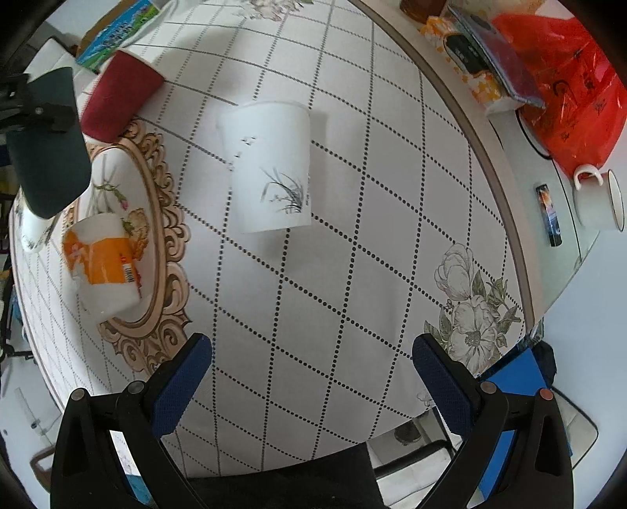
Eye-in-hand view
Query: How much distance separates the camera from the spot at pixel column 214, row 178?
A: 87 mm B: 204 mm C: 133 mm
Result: B: 204 mm
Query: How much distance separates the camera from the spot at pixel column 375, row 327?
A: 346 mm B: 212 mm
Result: B: 212 mm
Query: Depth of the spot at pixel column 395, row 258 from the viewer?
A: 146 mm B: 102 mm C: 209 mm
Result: C: 209 mm
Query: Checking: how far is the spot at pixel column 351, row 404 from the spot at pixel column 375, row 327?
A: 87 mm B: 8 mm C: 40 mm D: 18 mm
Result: A: 87 mm
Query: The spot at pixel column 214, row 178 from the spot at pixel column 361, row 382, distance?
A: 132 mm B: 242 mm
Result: B: 242 mm
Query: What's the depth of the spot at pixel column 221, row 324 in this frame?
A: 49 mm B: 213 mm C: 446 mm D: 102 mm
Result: B: 213 mm
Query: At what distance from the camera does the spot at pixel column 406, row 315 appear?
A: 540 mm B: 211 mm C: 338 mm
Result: B: 211 mm
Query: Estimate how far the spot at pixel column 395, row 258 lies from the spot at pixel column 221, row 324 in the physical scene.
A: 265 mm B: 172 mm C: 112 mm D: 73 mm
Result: B: 172 mm
